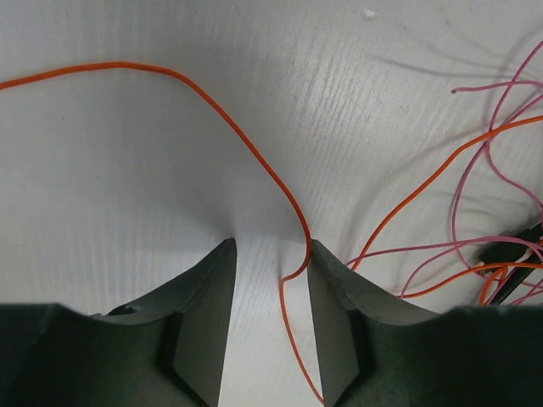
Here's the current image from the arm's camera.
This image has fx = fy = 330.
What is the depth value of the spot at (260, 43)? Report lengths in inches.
about 4.5 in
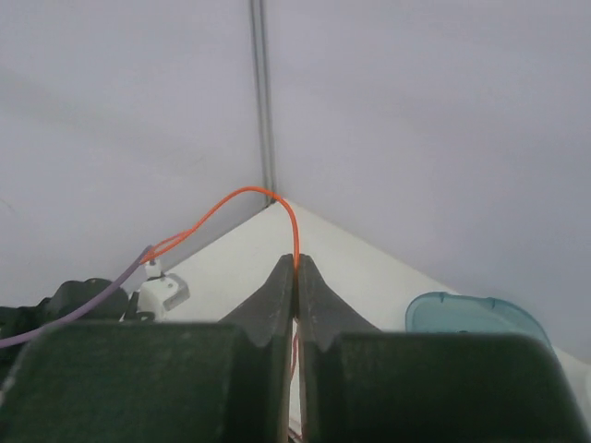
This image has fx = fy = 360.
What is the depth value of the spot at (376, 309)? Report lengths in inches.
about 31.4 in
